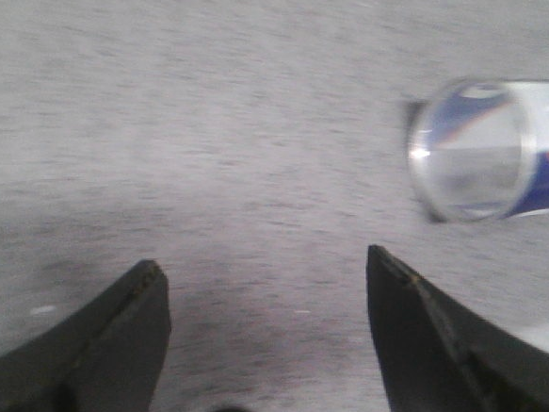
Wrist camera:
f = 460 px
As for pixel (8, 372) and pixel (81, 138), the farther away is pixel (81, 138).
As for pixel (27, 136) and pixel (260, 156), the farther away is pixel (260, 156).
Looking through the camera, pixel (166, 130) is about 23.0 centimeters away.
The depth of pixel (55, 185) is 20.5 centimeters.
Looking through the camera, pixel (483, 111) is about 22.5 centimeters away.
